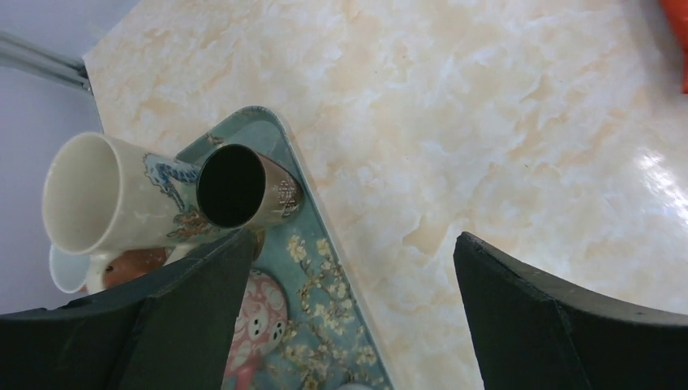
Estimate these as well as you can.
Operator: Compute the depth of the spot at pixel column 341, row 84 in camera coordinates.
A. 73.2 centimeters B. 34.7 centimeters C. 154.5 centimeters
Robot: B
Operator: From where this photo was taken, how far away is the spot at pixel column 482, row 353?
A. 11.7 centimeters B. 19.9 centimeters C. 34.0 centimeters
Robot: A
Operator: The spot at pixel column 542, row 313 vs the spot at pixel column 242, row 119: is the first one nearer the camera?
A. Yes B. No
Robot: A
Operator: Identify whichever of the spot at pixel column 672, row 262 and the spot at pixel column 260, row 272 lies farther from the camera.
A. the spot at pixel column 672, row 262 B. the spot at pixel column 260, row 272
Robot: B
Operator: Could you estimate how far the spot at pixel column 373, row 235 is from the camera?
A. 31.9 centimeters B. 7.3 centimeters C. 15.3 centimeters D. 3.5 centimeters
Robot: A
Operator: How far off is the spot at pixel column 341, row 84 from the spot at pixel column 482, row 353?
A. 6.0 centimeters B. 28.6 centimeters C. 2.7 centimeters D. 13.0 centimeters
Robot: B
